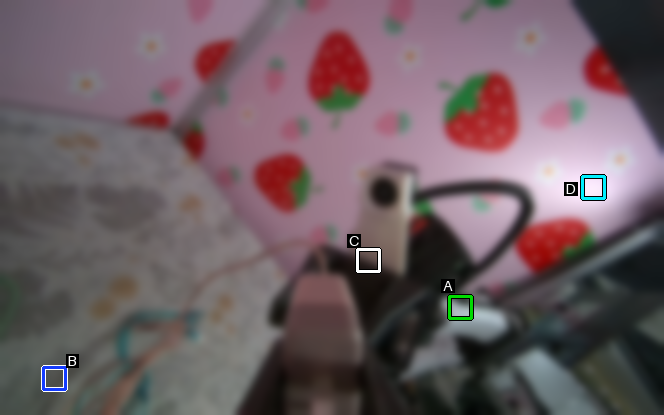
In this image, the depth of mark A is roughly 33.3 cm.
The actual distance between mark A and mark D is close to 54.6 cm.
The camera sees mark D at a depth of 56.3 cm.
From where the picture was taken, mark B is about 25.3 cm away.
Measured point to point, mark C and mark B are 36.5 cm apart.
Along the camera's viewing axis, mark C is 18.0 cm out.
